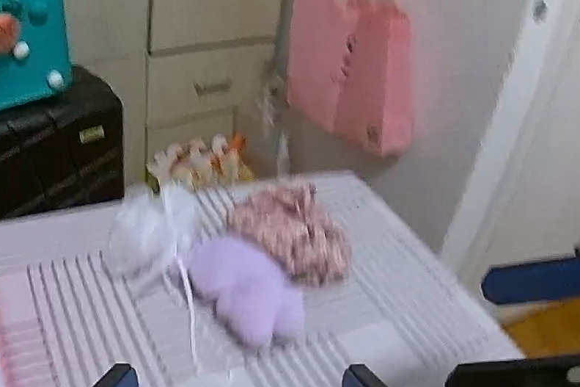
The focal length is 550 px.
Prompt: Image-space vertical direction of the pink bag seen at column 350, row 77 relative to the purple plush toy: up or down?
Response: up

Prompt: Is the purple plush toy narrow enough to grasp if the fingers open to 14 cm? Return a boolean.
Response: true

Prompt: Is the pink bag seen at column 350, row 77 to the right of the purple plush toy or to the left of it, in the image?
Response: right

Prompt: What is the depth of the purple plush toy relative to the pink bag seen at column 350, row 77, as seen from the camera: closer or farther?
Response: closer

